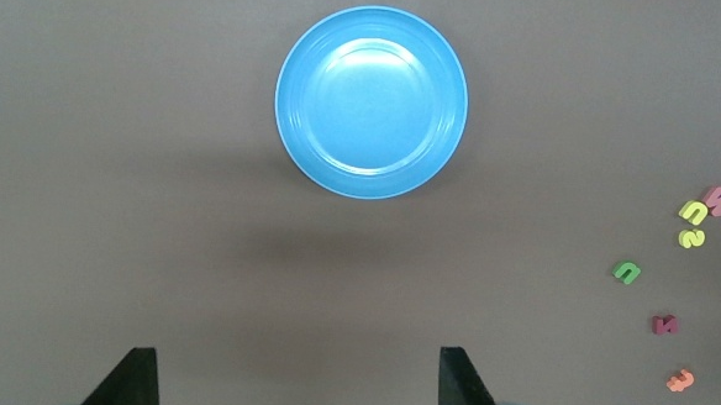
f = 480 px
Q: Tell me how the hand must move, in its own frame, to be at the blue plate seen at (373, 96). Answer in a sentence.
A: The hand-frame displacement from the fingertips to the blue plate is 0.056 meters to the right, 0.117 meters up and 0.356 meters forward.
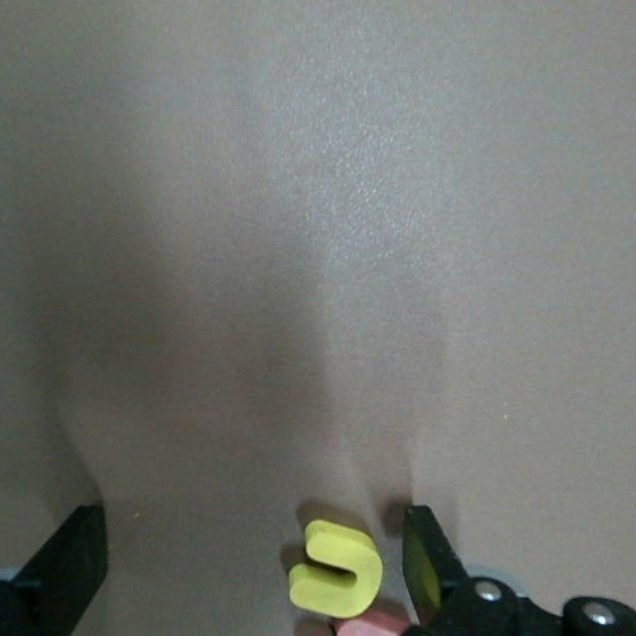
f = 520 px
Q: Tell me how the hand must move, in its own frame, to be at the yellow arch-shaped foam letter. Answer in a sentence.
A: The hand-frame displacement from the fingertips to the yellow arch-shaped foam letter is 0.025 meters to the right, 0.012 meters down and 0.022 meters back.
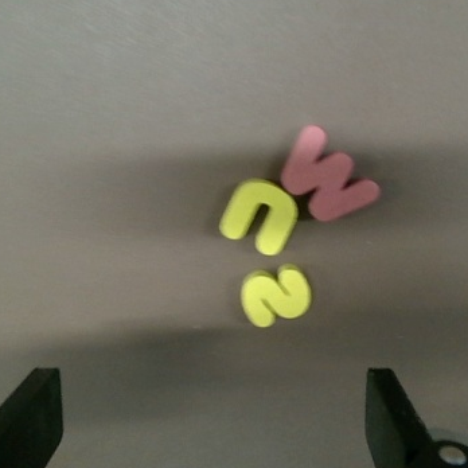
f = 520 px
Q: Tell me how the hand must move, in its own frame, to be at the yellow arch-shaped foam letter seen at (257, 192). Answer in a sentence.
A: The hand-frame displacement from the fingertips to the yellow arch-shaped foam letter seen at (257, 192) is 0.014 meters to the right, 0.056 meters up and 0.028 meters forward.
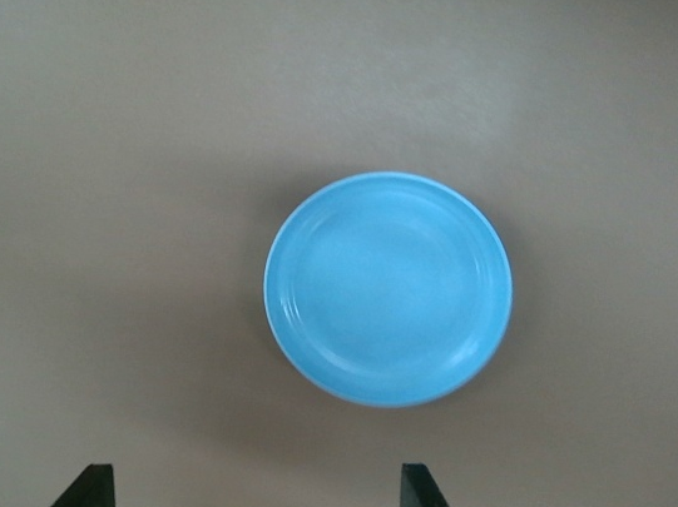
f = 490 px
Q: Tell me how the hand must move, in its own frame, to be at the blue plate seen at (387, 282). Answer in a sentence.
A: The hand-frame displacement from the fingertips to the blue plate is 0.092 meters to the right, 0.048 meters up and 0.248 meters forward.
